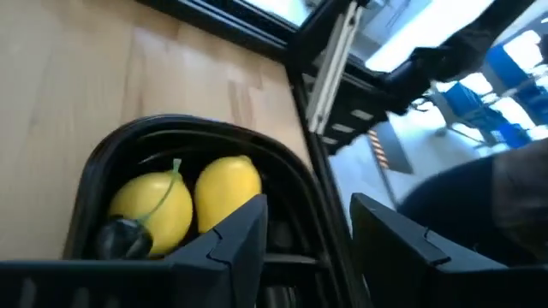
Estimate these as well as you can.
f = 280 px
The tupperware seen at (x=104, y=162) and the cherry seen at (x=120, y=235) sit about 0.038 m from each other.
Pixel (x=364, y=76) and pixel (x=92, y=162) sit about 0.454 m from each other.
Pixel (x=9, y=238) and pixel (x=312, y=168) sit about 0.249 m from each other.
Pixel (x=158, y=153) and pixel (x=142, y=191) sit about 0.036 m from each other.
